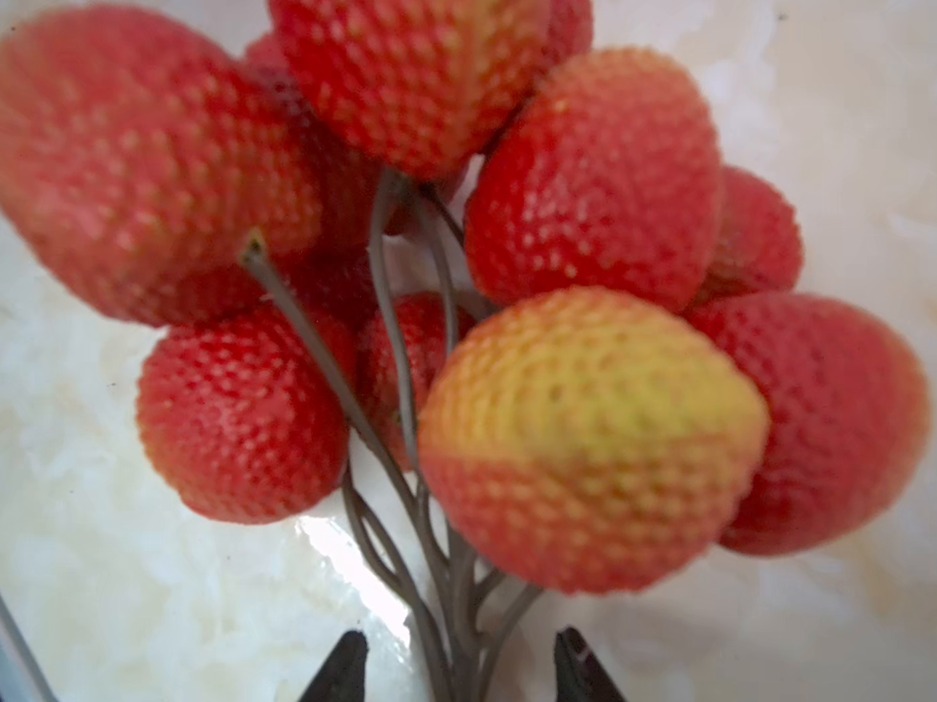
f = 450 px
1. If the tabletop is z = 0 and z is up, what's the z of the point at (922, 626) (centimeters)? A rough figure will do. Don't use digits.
zero centimetres
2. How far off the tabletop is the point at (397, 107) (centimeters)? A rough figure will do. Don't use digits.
eight centimetres
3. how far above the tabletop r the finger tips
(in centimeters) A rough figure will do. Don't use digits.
two centimetres
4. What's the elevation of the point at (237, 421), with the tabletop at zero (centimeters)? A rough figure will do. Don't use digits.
six centimetres
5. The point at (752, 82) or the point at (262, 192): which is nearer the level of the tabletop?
the point at (752, 82)
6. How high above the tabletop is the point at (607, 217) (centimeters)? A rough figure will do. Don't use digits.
six centimetres
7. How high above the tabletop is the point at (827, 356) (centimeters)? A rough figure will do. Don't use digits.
six centimetres
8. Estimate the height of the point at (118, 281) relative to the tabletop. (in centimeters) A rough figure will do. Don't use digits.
eight centimetres
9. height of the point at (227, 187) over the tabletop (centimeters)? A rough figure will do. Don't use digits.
eight centimetres
